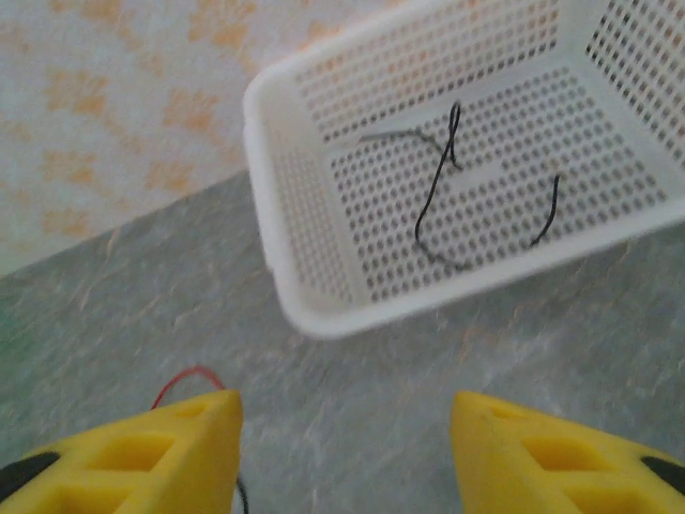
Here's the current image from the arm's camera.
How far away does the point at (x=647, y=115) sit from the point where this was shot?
35.0 cm
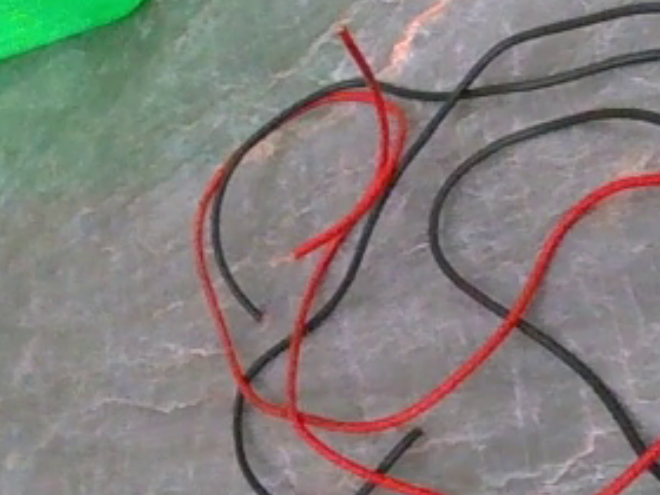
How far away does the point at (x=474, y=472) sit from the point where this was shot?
27.1 cm
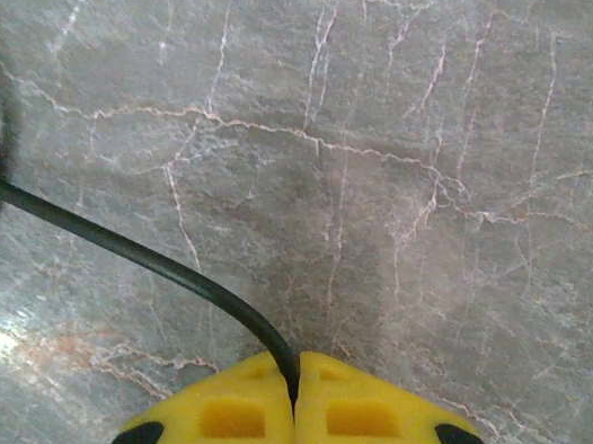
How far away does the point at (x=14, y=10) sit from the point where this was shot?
8.0 cm
